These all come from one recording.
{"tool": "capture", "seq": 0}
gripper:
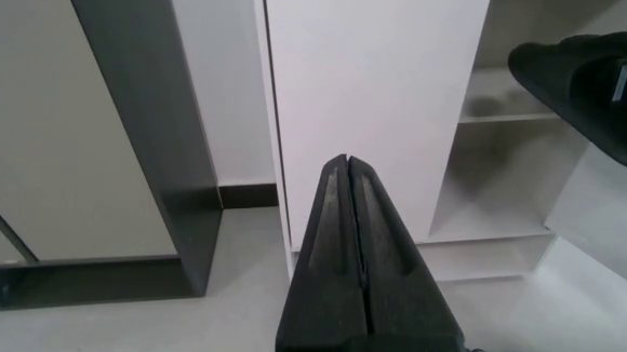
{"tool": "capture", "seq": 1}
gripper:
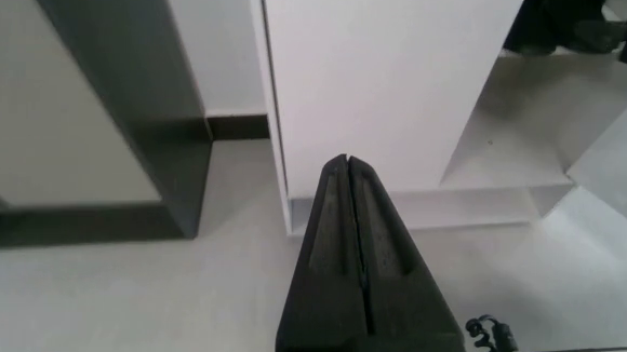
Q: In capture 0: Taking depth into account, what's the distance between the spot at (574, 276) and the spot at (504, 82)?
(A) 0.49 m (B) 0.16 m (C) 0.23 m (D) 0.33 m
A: D
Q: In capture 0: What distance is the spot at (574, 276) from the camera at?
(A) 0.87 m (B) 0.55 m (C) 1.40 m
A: B
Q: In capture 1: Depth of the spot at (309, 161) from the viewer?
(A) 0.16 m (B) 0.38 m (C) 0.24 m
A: B
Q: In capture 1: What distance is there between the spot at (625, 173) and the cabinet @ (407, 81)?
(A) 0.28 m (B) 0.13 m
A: A
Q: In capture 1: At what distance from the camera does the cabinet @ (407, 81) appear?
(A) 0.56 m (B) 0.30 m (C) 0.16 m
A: B
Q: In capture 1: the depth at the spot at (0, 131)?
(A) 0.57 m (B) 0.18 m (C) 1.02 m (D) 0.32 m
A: D
